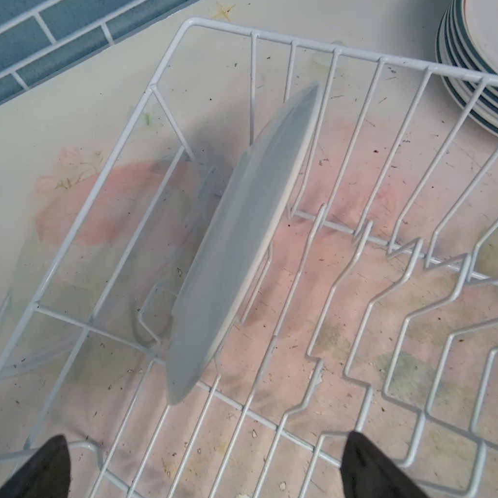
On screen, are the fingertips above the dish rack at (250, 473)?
Yes.
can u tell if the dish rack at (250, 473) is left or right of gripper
Right, no doubt.
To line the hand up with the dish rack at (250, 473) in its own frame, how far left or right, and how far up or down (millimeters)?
The gripper should go 36 mm right and 149 mm down.
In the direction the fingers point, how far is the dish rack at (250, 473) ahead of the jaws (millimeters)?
86 mm forward.
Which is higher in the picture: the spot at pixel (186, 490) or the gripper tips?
The gripper tips are higher in the picture.
